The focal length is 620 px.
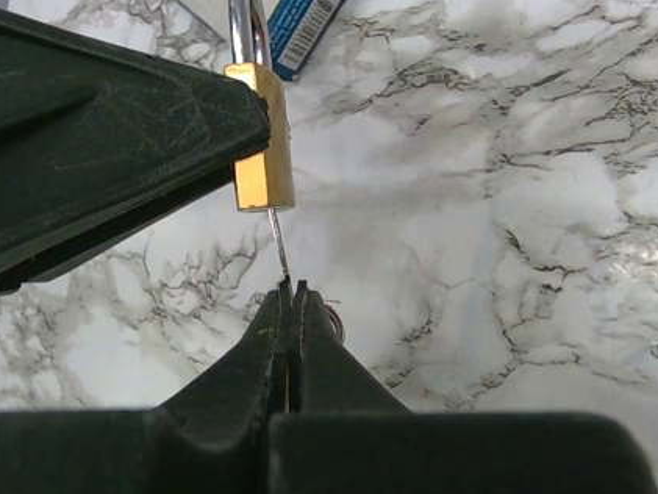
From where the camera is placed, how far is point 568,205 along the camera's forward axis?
0.679 feet

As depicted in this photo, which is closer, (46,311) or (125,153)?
(125,153)

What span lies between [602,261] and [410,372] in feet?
0.269

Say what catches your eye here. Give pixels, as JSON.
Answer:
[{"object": "thin key", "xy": [278, 243]}]

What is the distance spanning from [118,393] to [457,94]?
0.847 ft

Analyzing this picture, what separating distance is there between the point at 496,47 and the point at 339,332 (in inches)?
5.10

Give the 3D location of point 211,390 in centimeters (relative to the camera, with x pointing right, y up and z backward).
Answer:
(-1.7, -2.1, -9.0)

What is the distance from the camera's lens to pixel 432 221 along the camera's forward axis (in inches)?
9.45

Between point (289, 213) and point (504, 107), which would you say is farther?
point (289, 213)

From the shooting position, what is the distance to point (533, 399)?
0.206 m

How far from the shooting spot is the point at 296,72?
293 mm

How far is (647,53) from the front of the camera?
0.645 ft

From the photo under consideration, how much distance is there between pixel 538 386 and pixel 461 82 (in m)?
0.117

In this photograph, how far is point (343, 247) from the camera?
26.7cm

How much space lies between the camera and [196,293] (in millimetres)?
327

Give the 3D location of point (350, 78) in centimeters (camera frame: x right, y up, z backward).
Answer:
(1.0, 7.6, -27.6)

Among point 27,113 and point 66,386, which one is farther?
point 66,386

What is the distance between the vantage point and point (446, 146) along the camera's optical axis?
24.0cm
